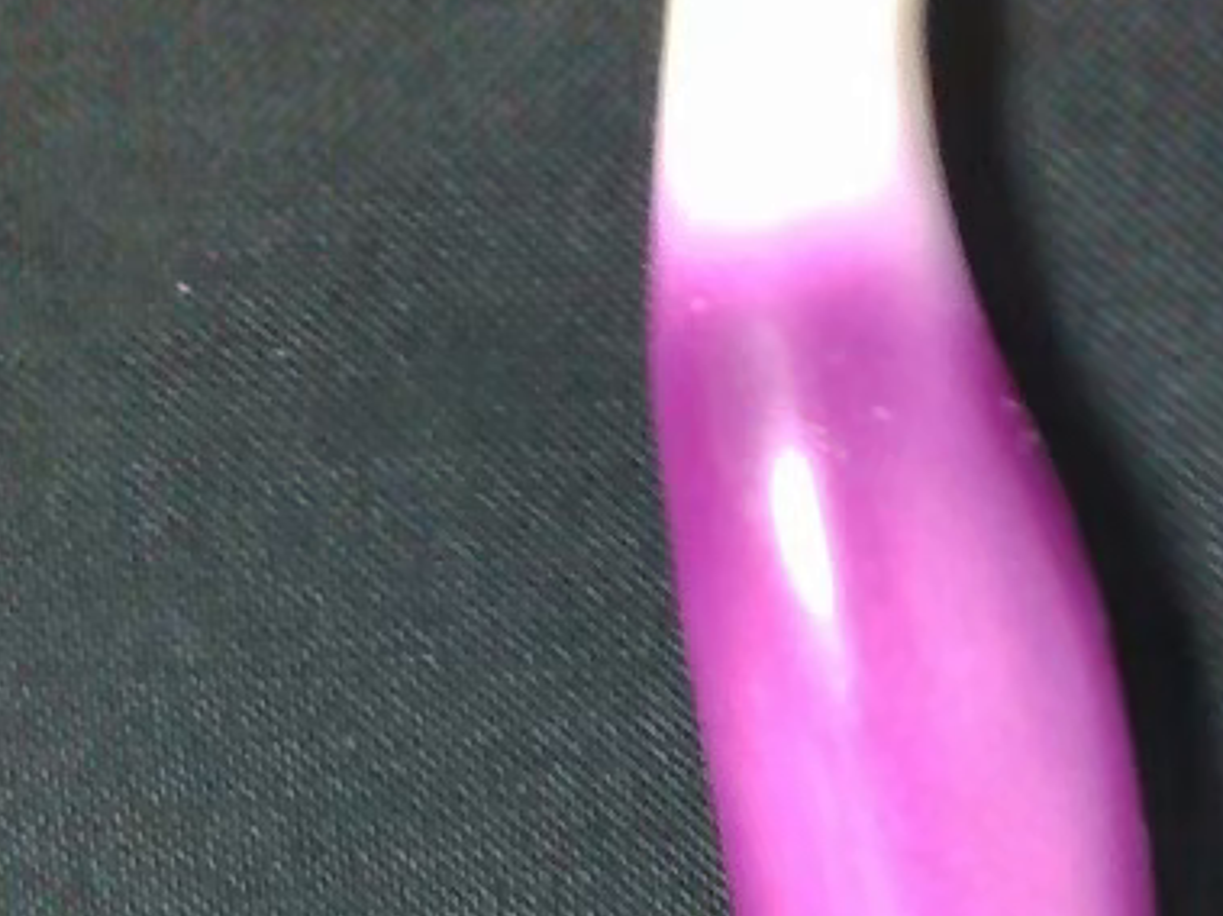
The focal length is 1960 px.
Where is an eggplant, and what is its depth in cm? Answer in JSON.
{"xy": [901, 843], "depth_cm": 21.9}
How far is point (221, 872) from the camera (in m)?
0.273
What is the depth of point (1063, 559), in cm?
22.5
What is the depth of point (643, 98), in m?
0.263
